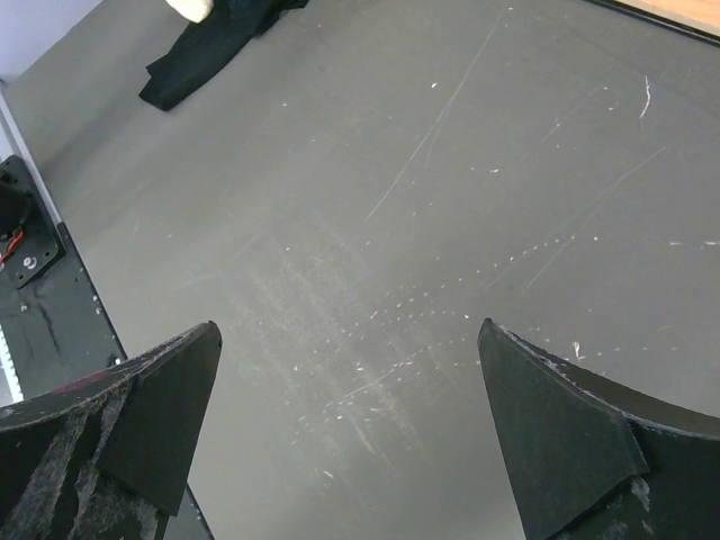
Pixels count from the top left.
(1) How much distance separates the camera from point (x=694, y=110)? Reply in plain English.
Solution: That's 0.34 m.
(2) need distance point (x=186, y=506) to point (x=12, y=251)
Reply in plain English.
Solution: They're about 0.37 m apart.
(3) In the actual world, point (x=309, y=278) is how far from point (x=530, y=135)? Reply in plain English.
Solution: roughly 0.23 m
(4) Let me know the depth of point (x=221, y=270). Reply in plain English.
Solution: Its depth is about 0.43 m.
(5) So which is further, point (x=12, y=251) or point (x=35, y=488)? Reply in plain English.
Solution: Point (x=12, y=251) is more distant.
